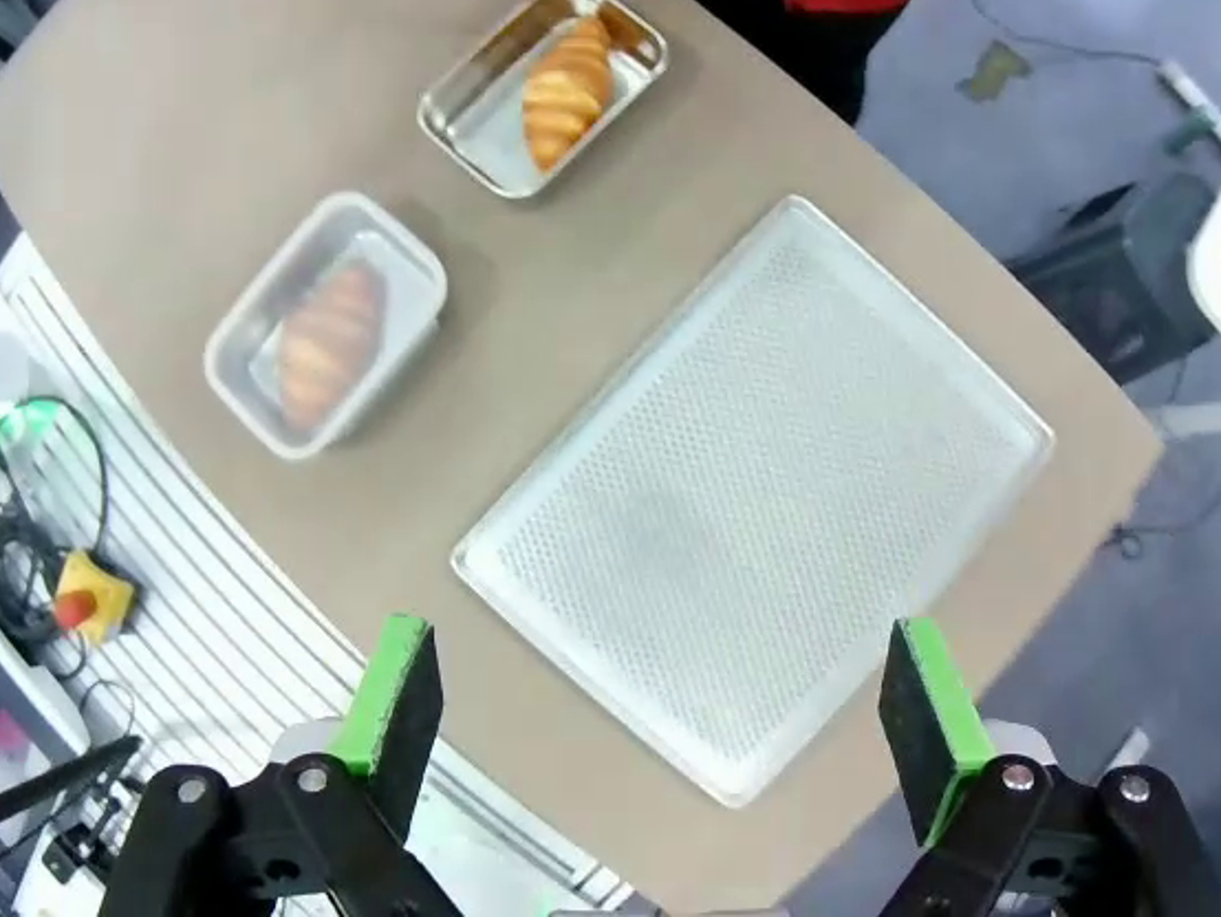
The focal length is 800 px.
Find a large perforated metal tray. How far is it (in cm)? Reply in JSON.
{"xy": [752, 488], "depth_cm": 61.6}
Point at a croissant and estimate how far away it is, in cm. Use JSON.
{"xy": [565, 80], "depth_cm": 59.3}
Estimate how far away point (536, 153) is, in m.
0.609
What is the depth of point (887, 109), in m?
1.589
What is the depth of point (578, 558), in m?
0.607
